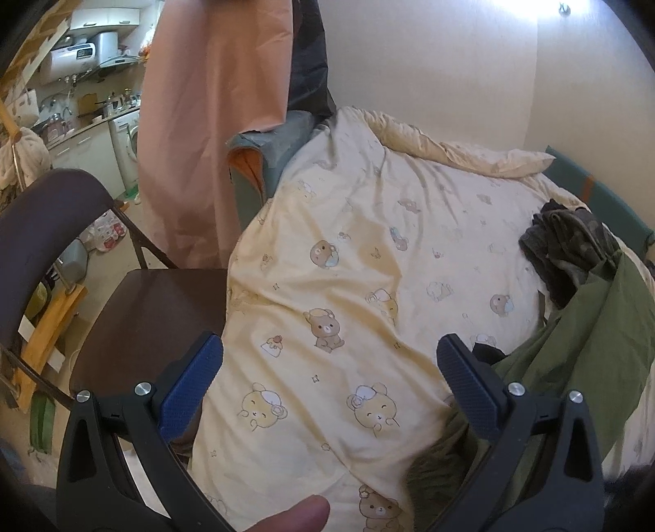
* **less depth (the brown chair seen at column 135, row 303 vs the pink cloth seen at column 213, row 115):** the brown chair
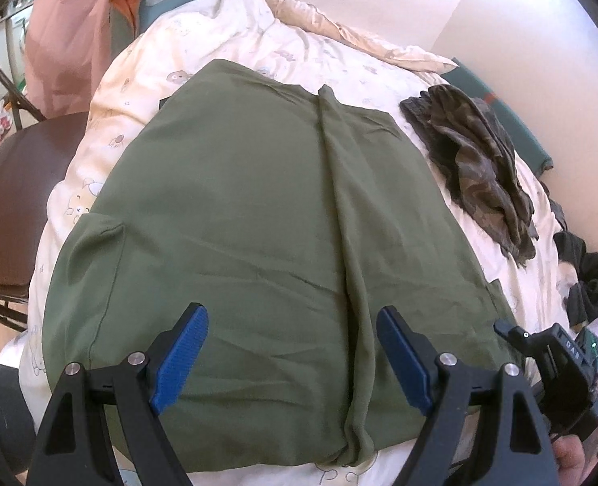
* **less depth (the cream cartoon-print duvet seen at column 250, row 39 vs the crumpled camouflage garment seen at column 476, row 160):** the crumpled camouflage garment
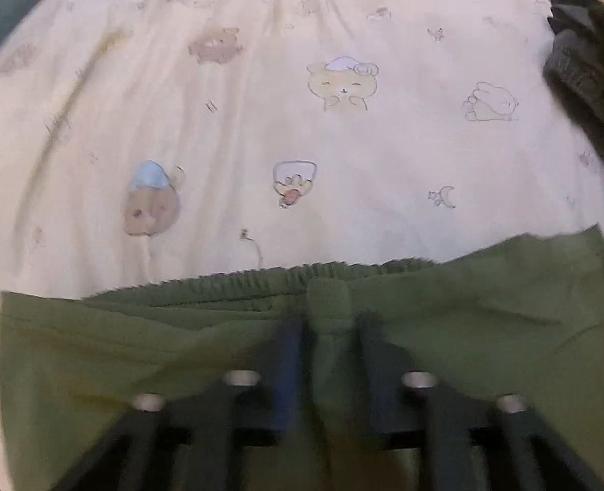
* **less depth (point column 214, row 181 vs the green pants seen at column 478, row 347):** the green pants seen at column 478, row 347
